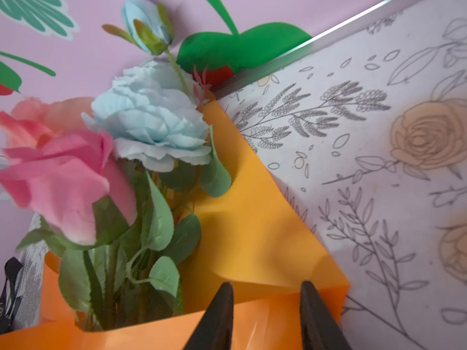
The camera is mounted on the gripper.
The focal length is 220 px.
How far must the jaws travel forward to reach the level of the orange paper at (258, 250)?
Looks like 2.6 centimetres.

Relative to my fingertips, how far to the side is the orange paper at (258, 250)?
Roughly 0.3 centimetres to the left for the orange paper at (258, 250).

